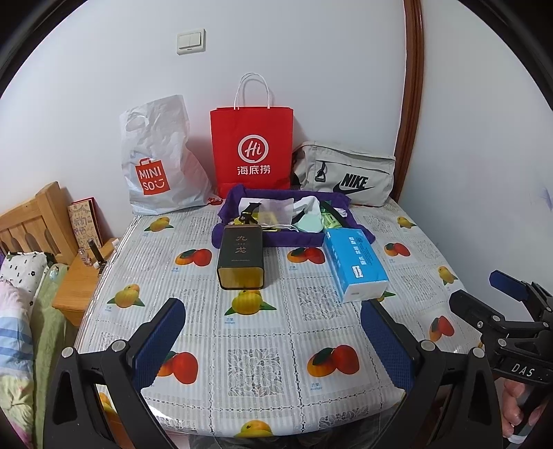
Estimate depth: the grey Nike pouch seen at x=349, y=180. (in centimetres) A rough figure will do. Tell me briefly. Around 60 cm.
Is the purple fabric tray seen at x=225, y=211 located more distant from the camera compared to the point at x=394, y=359? yes
Is the white MINISO bag seen at x=156, y=162 further back in the scene than the blue tissue pack seen at x=358, y=264? yes
How far off is the red paper bag seen at x=254, y=149 from whoever took this picture (centimetres)? A rough figure will do. Tell me briefly. Looks like 55 cm.
How far away does the point at x=322, y=308 sit from the point where this was shot (centimetres)? A rough figure will do. Tell me briefly. Approximately 35 cm.
How much further away from here is the mint cloth seen at x=308, y=225 than the fruit-print tablecloth seen at x=263, y=345 (centimetres)? A rough figure will do. Tell me briefly. Roughly 21 cm.
